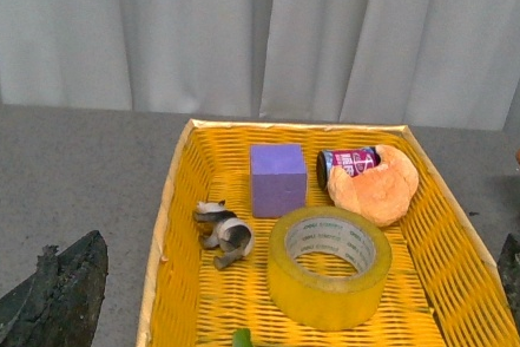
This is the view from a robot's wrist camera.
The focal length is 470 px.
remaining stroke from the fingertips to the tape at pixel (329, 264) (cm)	27.9
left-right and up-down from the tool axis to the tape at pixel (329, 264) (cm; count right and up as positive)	[+6.4, -25.8]
